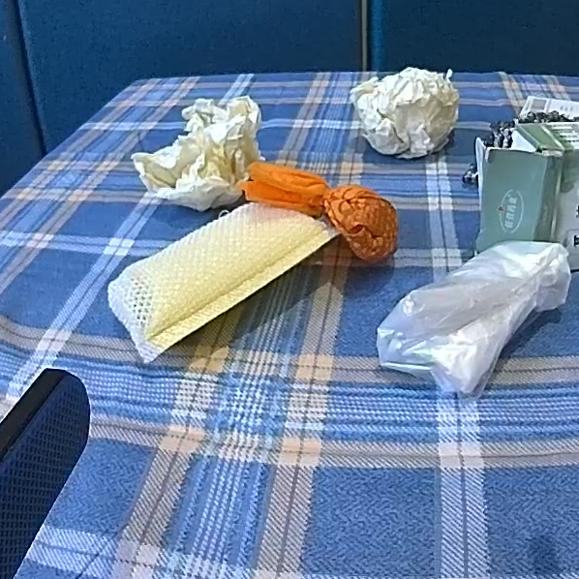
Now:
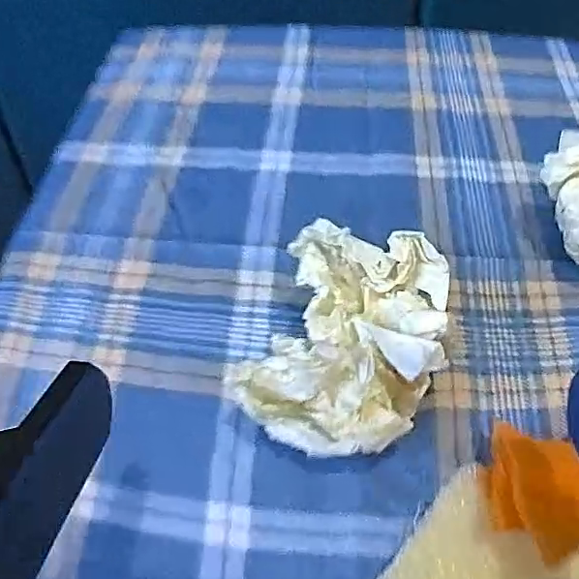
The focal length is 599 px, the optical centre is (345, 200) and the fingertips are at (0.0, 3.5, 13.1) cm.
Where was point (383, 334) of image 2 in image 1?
[215, 128]
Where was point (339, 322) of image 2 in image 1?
[197, 133]
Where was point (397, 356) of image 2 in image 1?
[219, 135]
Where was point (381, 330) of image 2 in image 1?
[215, 127]
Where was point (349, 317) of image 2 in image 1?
[202, 129]
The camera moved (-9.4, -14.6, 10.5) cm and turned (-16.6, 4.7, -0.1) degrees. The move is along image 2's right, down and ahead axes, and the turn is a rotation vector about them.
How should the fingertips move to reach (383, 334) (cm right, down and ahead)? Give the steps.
Same point in image 1: (215, 128)
Lens distortion: small
Corrected for the turn = (215, 128) rotated by (16.6, -4.7, 0.1) degrees = (149, -64)
Shift in y = -64 - 334 = -398 px
Pixels from centre = -64 - 200 = -264 px
Depth = (focal length * move down - pixels from centre * move ahead) / shift = (599 * (-14.6) - (-264) * 10.5) / (-398) = (-8745.4 - (-2772)) / (-398) = -5973.4 / (-398) = 15.0 cm
Right of the camera = (x - centre x) * depth / focal length = (383 - 345) * 15.0 / 599 = 1.0 cm
Down from the camera = (y - centre y) * depth / focal length = (334 - 200) * 15.0 / 599 = 3.4 cm
Offset = (right, down, depth) - fingertips = (1.0, 3.4, 15.0) - (0.0, 3.5, 13.1) = (1.0, -0.1, 1.9) cm
Between the fingers? no
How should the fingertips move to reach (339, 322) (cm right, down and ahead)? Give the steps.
Same point in image 1: (197, 133)
Lens distortion: small
Corrected for the turn = (197, 133) rotated by (16.6, -4.7, 0.1) degrees = (129, -59)
Shift in y = -59 - 322 = -381 px
Pixels from centre = -59 - 200 = -259 px
Depth = (focal length * move down - pixels from centre * move ahead) / shift = (599 * (-14.6) - (-259) * 10.5) / (-381) = (-8745.4 - (-2719.5)) / (-381) = -6025.9 / (-381) = 15.8 cm
Right of the camera = (x - centre x) * depth / focal length = (339 - 345) * 15.8 / 599 = -0.2 cm
Down from the camera = (y - centre y) * depth / focal length = (322 - 200) * 15.8 / 599 = 3.2 cm
Offset = (right, down, depth) - fingertips = (-0.2, 3.2, 15.8) - (0.0, 3.5, 13.1) = (-0.2, -0.3, 2.7) cm
Between the fingers? no
